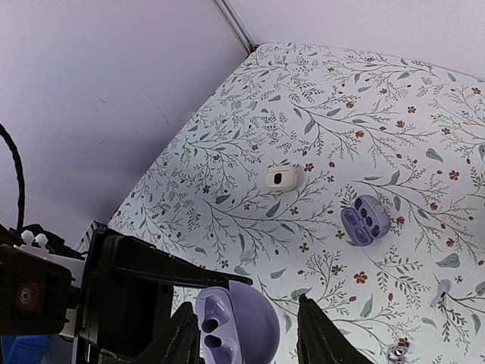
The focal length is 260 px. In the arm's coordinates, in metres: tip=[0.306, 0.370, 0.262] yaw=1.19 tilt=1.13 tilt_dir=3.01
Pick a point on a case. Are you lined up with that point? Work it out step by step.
Case: at (236, 325)
Spot straight below the gripper: (268, 316)
Gap right in the picture: about -0.012 m
Gap up in the picture: about -0.004 m
Picture right, in the arm's axes = (cos(yaw), sin(yaw)) = (cos(1.19), sin(1.19)) = (0.372, 0.928)
Picture up, in the arm's axes = (-sin(yaw), cos(yaw)) = (-0.928, 0.372)
Move = gap right * picture right + gap up * picture up = -0.012 * (0.372, 0.928) + (-0.004) * (-0.928, 0.372) = (-0.001, -0.013) m
Goal = tip + move = (0.306, 0.370) + (-0.001, -0.013) = (0.305, 0.357) m
Length of the move = sqrt((-0.001)^2 + (-0.013)^2) = 0.013 m
Lined up (within 0.02 m)? 0.013 < 0.02, so yes
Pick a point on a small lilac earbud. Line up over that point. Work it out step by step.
Small lilac earbud: at (441, 290)
Spot straight below the gripper: (268, 316)
Gap right in the picture: about 0.131 m
Gap up in the picture: about 0.011 m
Picture right, in the arm's axes = (cos(yaw), sin(yaw)) = (cos(1.19), sin(1.19)) = (0.372, 0.928)
Picture up, in the arm's axes = (-sin(yaw), cos(yaw)) = (-0.928, 0.372)
Move = gap right * picture right + gap up * picture up = 0.131 * (0.372, 0.928) + 0.011 * (-0.928, 0.372) = (0.039, 0.126) m
Goal = tip + move = (0.306, 0.370) + (0.039, 0.126) = (0.345, 0.496) m
Length of the move = sqrt(0.039^2 + 0.126^2) = 0.132 m
Lined up before moving (within 0.02 m)? 0.132 >= 0.02, so no
